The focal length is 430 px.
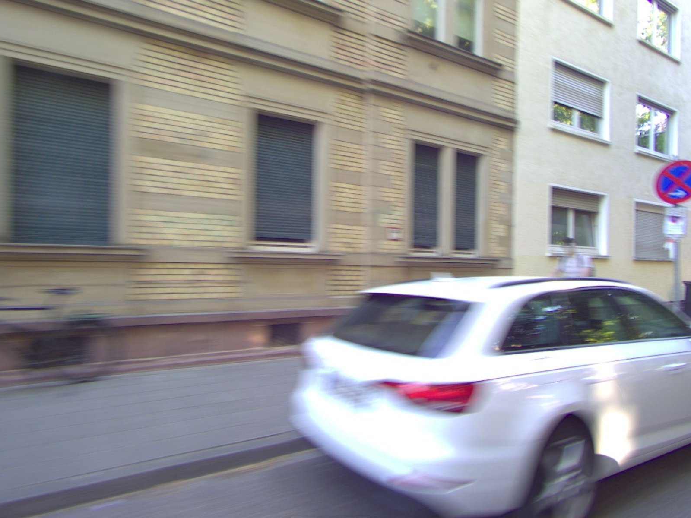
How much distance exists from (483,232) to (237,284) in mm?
4946

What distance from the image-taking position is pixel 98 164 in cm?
512

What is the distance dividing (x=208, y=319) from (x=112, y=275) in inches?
50.4

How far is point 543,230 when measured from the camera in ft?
30.6

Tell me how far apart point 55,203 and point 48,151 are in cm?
58

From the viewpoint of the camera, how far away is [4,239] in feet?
14.9

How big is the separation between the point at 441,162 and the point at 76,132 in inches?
226

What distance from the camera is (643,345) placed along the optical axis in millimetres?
3021

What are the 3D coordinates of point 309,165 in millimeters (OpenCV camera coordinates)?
(-567, -1388, 6571)

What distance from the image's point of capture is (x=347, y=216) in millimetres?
6811

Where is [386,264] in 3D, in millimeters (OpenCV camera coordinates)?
(690, 94, 7134)

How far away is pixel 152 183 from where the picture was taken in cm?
530

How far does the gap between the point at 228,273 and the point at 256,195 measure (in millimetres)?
1174

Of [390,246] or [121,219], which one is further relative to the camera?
[390,246]

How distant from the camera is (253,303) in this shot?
5.97 metres

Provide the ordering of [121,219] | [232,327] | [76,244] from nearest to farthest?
[76,244] < [121,219] < [232,327]

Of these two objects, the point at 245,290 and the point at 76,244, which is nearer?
the point at 76,244

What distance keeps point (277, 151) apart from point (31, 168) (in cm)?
302

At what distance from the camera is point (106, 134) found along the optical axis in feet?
16.8

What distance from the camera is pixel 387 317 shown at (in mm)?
2867

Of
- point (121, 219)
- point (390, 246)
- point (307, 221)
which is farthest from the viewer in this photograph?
point (390, 246)

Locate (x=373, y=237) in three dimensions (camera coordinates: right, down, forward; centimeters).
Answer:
(47, -34, 700)

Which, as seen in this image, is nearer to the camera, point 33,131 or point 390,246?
point 33,131
